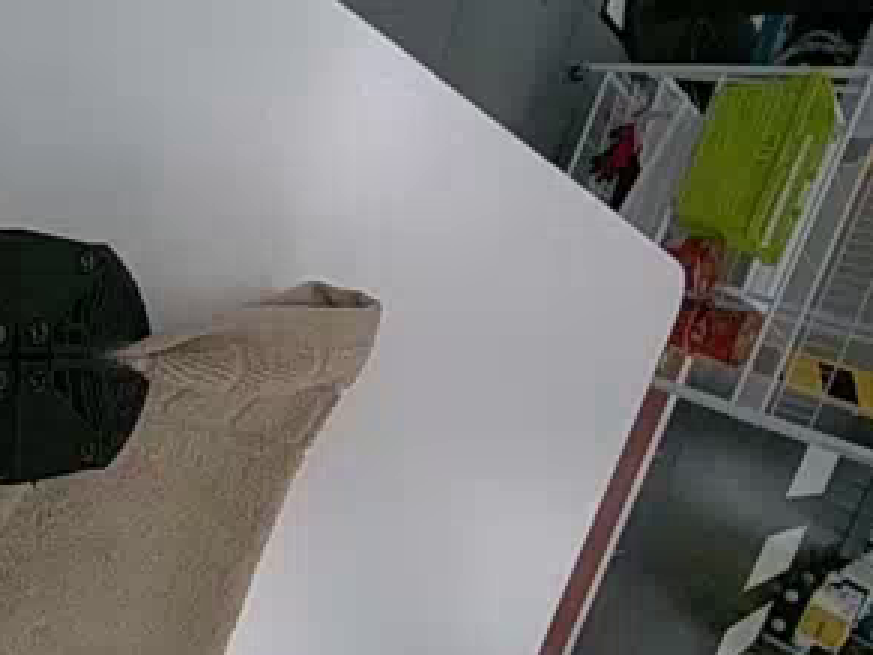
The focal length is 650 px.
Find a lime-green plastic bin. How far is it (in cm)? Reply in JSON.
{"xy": [769, 121], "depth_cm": 130.4}
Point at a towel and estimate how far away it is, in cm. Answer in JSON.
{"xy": [49, 593], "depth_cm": 21.8}
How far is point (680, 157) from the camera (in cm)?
178.5
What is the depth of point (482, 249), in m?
0.333
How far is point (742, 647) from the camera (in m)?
6.670
